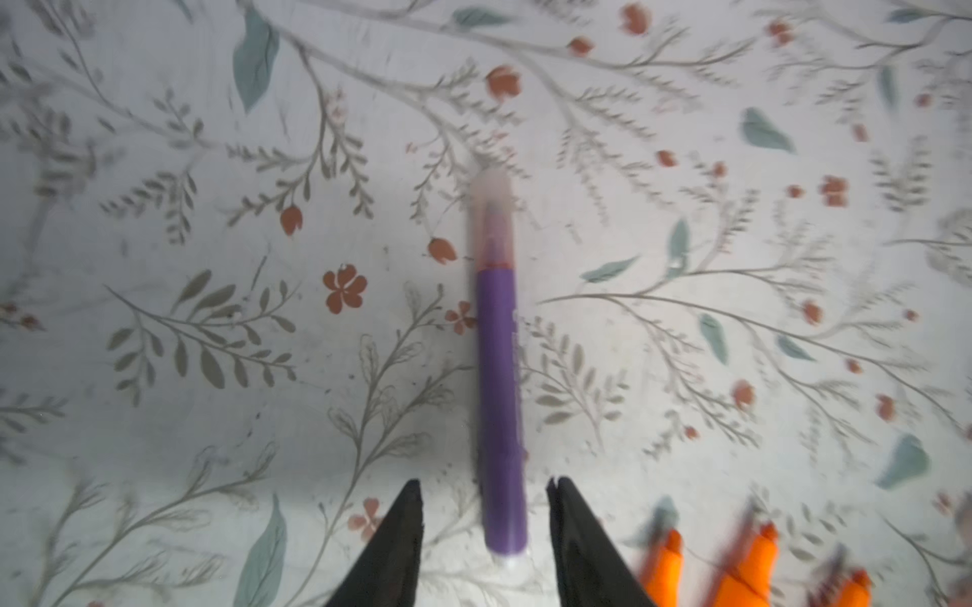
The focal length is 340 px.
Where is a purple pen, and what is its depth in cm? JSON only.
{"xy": [501, 426], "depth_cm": 11.9}
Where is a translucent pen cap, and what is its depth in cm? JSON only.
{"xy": [491, 192], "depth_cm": 13.9}
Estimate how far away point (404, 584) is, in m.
0.077
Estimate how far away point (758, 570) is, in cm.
13.1
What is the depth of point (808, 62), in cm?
17.2
